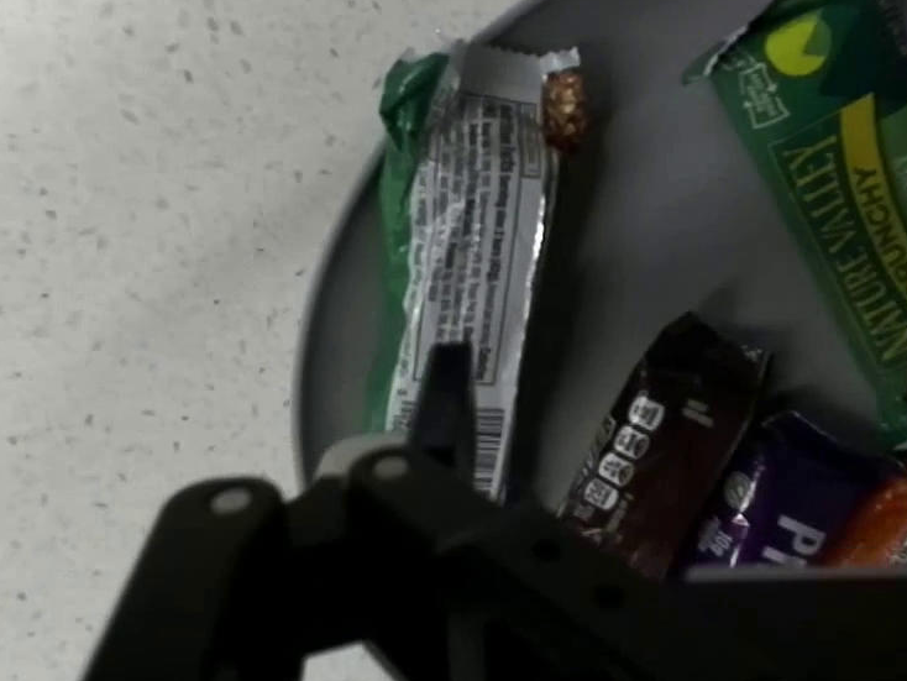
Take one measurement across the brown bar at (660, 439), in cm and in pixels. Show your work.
True span ≈ 3.2 cm
Edges: (609, 413), (723, 472)
Span in the image = √((723 − 609)² + (472 − 413)²) = 128 px
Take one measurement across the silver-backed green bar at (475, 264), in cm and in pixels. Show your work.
True span ≈ 3.6 cm
Edges: (385, 249), (536, 275)
Span in the image = √((536 − 385)² + (275 − 249)²) = 153 px
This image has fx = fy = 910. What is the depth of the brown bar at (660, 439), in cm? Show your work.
Distance from the camera = focal length × true span ÷ span in the image = 910 × 3.2 ÷ 128 = 22.8 cm
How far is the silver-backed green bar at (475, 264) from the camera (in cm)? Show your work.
Distance from the camera = focal length × true span ÷ span in the image = 910 × 3.6 ÷ 153 = 21.4 cm
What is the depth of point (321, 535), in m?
0.11
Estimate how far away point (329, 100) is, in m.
0.22
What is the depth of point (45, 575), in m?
0.25
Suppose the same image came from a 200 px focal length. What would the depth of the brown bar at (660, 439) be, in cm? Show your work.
Distance from the camera = focal length × true span ÷ span in the image = 200 × 3.2 ÷ 128 = 5.0 cm
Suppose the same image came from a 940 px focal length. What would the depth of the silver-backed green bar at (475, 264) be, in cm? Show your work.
Distance from the camera = focal length × true span ÷ span in the image = 940 × 3.6 ÷ 153 = 22.1 cm
